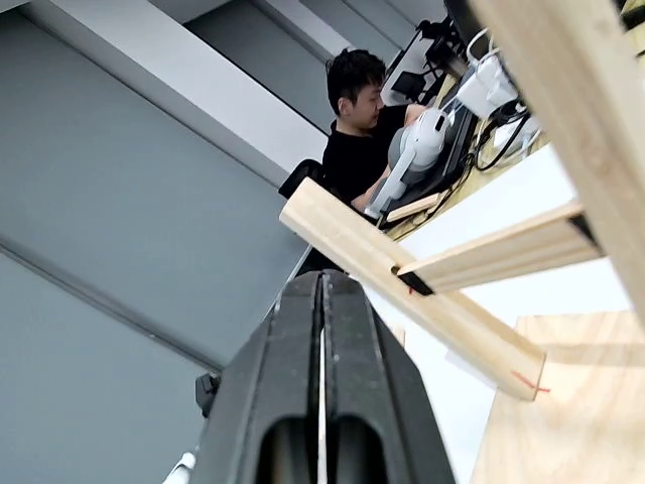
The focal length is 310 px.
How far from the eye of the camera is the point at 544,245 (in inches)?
5.14

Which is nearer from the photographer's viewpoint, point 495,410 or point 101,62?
point 495,410

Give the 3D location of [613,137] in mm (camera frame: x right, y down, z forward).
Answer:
(82, -35, 85)

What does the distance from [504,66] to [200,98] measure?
1.684 meters

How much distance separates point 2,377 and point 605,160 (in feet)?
5.693

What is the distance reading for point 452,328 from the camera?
21.2 centimetres

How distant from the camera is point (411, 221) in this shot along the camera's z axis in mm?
681

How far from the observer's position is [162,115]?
1.786m

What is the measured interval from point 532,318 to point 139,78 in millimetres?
2145

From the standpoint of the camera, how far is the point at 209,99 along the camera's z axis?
174.3cm

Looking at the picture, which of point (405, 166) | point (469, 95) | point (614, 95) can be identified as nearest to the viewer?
point (614, 95)

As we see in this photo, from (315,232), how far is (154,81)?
196.4 centimetres

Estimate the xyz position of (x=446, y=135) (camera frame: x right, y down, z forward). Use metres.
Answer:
(0.293, -0.294, 0.718)

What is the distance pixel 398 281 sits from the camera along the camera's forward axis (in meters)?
0.219

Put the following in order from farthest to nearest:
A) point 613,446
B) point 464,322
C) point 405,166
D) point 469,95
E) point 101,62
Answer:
point 101,62, point 405,166, point 469,95, point 464,322, point 613,446

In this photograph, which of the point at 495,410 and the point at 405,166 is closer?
the point at 495,410

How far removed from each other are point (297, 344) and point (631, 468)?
7.41 inches

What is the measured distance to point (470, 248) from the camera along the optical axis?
158 mm

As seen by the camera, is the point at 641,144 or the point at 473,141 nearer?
the point at 641,144

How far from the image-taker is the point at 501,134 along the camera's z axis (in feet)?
1.635

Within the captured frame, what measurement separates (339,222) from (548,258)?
0.129m

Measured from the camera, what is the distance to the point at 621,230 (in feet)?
0.320

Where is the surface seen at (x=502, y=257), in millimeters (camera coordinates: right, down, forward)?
(88, -2, 149)
